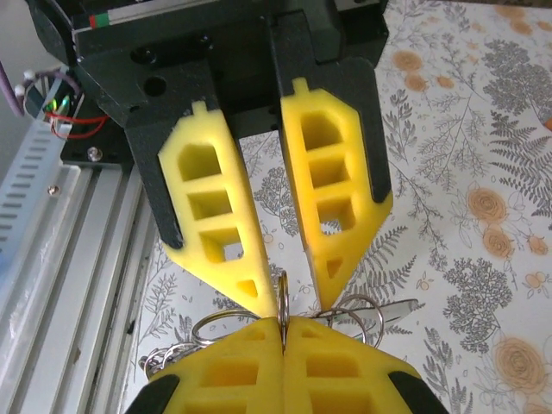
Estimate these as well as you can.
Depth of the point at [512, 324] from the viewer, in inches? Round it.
11

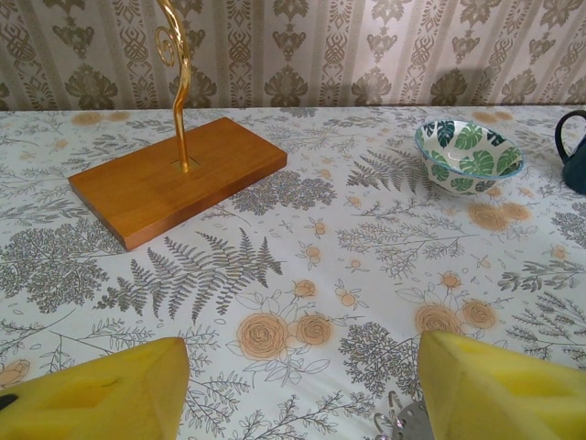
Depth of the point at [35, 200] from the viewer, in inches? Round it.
15

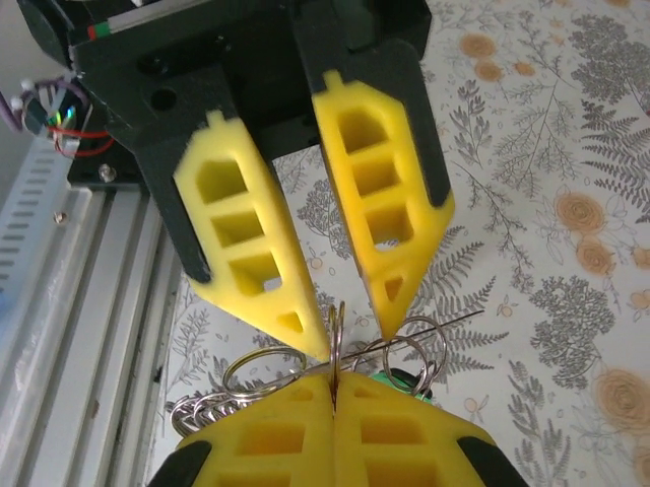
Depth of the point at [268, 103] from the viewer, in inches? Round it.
5

